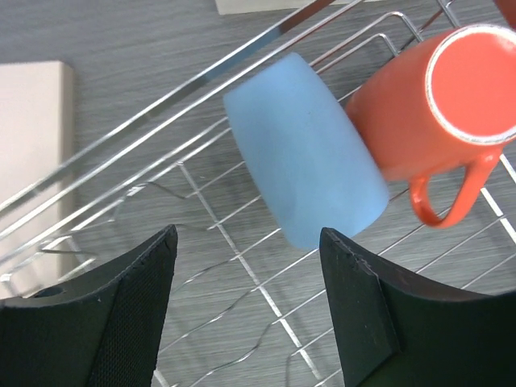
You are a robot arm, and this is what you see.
Query: Seen from the camera, is the motion right or left when the hand shifts sideways from where the orange mug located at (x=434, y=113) is to where the light blue cup is?
Result: left
Query: Would moving the light blue cup a bit to the left, as the camera sees it, bring it sideways closer to the orange mug?
Result: no
